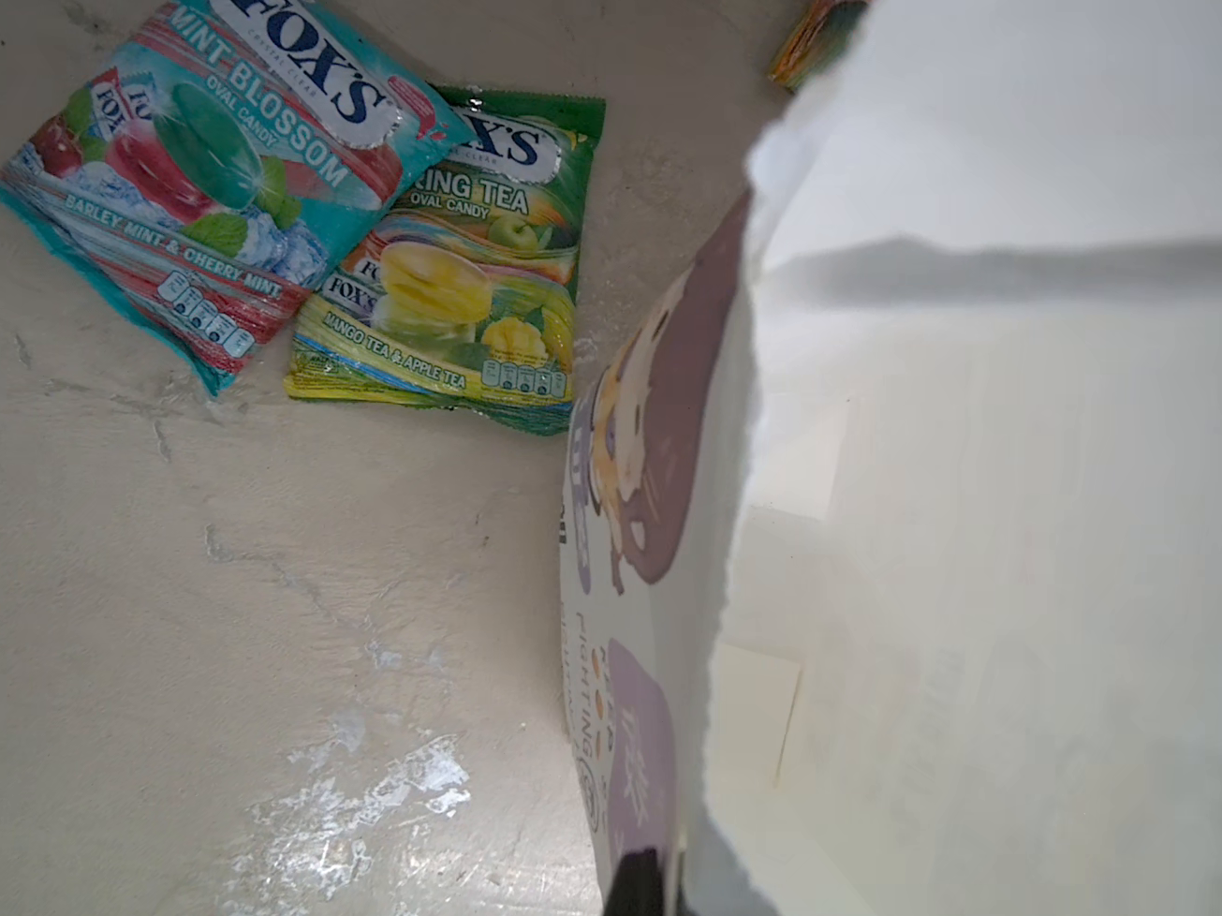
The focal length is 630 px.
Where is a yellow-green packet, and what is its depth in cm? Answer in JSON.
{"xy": [443, 315], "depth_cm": 30.1}
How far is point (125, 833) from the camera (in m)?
0.277
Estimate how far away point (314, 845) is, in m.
0.297
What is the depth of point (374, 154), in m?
0.275
